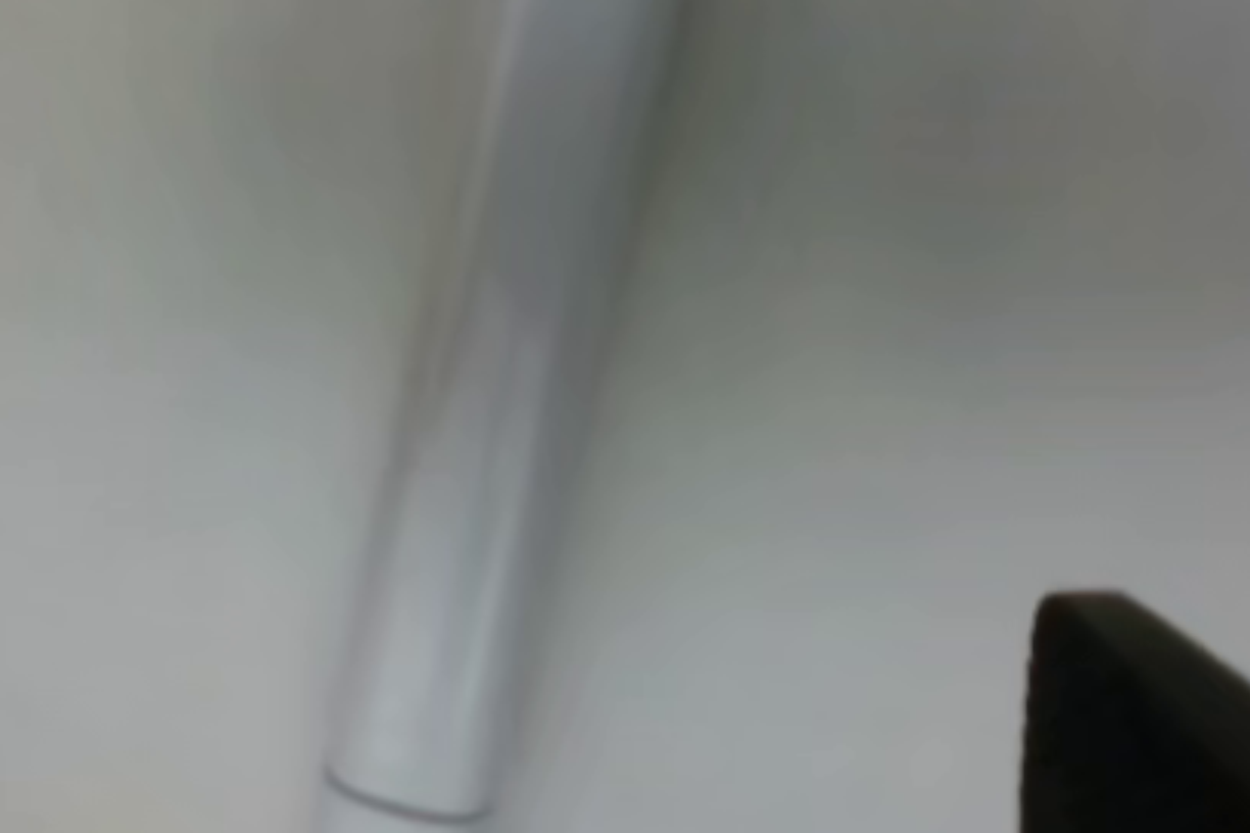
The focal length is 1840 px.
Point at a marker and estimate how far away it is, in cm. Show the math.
Location: (559, 194)
Opposite edges: (460, 205), (627, 241)
Size in pixels = √((627 − 460)² + (241 − 205)²) = 171 px
True size ≈ 1.5 cm
Depth = focal length × true size ÷ size in pixels = 1840 × 1.5 ÷ 171 = 16.1 cm
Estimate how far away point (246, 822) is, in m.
0.19
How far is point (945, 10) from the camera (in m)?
0.16
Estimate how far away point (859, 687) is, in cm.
18.0
